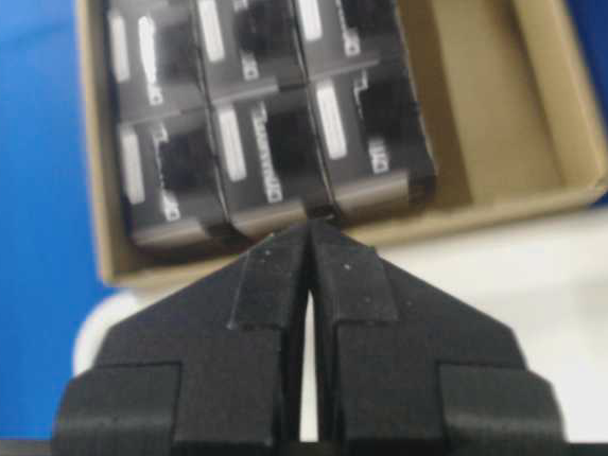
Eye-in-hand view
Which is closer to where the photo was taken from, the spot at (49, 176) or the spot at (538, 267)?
The spot at (538, 267).
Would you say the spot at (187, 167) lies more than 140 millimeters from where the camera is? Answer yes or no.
Yes.
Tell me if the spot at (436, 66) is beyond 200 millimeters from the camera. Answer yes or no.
Yes.
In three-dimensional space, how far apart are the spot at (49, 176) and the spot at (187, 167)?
~117 millimeters.
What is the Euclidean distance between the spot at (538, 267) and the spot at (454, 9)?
~154 millimeters.
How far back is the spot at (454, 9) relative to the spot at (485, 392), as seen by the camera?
~296 millimeters.
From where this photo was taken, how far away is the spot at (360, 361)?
~85 millimeters.
